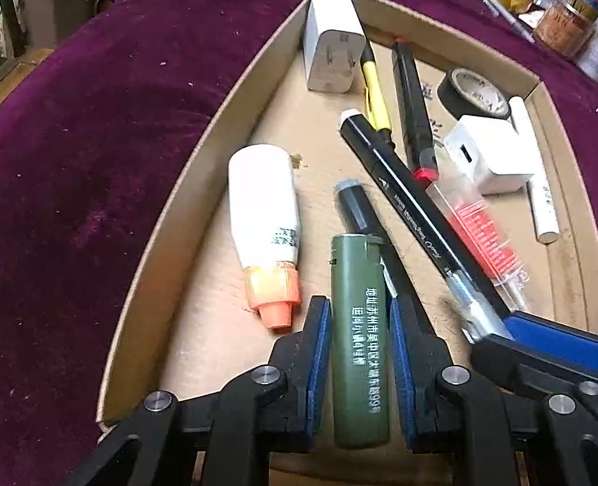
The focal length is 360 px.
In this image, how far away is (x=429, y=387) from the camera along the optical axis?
0.241 feet

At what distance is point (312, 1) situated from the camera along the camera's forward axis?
18.2 cm

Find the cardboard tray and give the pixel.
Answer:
(163, 225)

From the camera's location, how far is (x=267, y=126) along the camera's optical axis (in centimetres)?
17.9

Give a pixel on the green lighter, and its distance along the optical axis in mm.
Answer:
(358,341), 114 mm

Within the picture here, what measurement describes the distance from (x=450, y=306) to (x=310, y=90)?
145mm

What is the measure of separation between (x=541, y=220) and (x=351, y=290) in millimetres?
143

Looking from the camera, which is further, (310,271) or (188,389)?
(310,271)

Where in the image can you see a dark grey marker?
[358, 206]

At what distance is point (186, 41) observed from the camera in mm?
198

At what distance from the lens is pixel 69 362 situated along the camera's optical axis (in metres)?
0.109

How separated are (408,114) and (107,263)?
0.577ft

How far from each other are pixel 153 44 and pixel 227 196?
0.419 ft

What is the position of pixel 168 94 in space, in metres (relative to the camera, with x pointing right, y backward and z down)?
(-0.074, -0.175, -0.079)

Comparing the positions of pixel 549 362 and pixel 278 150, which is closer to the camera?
pixel 549 362

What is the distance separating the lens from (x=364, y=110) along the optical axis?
0.199 m

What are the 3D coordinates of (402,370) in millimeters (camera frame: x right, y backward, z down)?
(25, -83, 32)

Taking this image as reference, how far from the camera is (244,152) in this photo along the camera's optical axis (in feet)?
0.436

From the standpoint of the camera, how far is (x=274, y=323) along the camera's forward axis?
12.2 cm

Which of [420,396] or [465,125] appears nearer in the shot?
[420,396]

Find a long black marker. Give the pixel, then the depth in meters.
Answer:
[402,197], 0.158 meters
